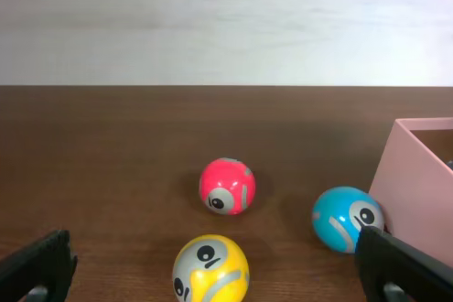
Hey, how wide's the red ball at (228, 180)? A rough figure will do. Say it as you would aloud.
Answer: two inches
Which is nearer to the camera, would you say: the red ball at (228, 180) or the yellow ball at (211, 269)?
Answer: the yellow ball
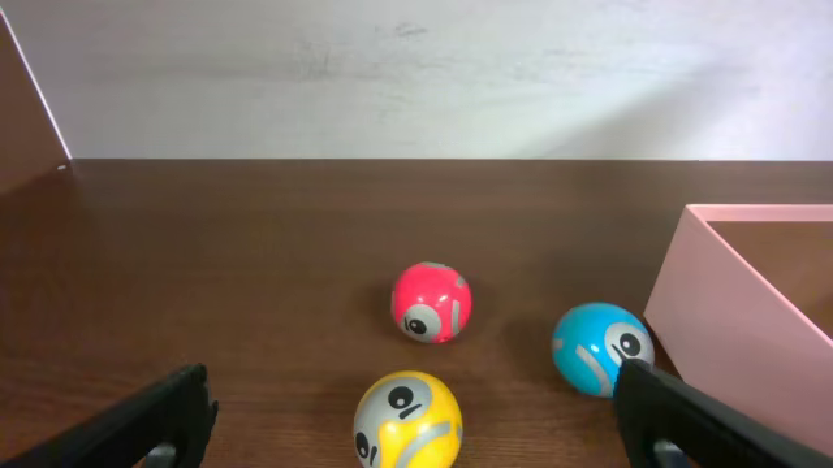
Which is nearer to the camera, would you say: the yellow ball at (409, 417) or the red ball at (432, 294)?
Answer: the yellow ball
